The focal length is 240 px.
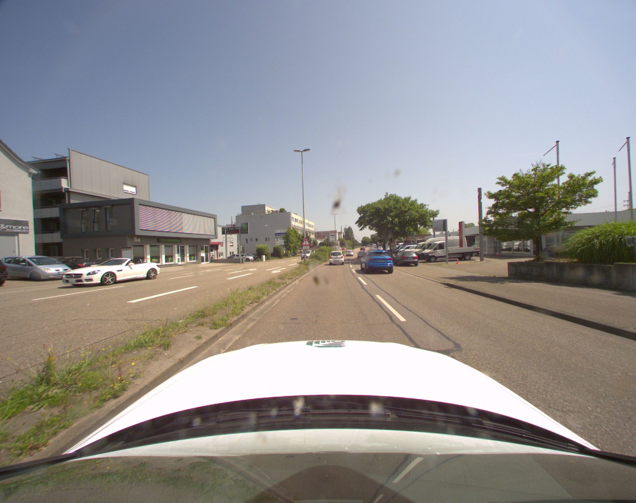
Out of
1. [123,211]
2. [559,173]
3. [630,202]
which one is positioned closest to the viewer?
[559,173]

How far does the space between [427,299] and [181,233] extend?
102ft

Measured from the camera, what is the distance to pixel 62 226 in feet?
84.1

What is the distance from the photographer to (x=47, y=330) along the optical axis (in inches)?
184

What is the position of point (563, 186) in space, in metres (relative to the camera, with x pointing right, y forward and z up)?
(10.60, 10.49, 2.78)

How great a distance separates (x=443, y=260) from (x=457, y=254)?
201 cm

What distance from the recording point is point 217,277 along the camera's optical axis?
1377 centimetres

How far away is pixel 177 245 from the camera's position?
31037 millimetres

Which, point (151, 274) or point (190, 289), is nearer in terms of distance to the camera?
point (190, 289)

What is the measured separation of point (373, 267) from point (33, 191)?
1002 inches

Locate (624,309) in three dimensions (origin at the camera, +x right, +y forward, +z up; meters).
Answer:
(6.66, 5.24, -1.30)

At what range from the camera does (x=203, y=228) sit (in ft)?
112

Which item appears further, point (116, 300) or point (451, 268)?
point (451, 268)

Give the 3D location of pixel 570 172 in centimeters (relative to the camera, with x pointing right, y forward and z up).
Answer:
(1040, 998, 321)

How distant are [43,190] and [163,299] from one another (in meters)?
33.3

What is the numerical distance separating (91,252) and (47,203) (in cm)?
998

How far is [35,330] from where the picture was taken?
15.2 ft

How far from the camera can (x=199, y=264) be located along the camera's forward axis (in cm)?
3409

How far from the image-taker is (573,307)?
5.53 meters

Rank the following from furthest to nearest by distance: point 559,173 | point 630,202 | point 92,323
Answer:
point 630,202
point 559,173
point 92,323

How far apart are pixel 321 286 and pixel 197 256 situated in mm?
29858

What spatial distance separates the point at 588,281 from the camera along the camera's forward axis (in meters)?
8.64
